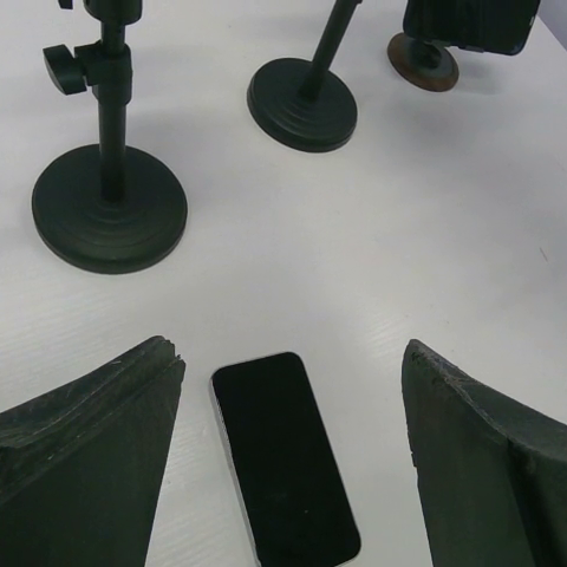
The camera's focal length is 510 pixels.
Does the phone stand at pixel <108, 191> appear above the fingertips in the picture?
Yes

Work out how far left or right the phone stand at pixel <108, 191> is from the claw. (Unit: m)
Left by 0.141 meters

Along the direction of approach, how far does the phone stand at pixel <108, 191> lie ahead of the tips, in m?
0.206 meters

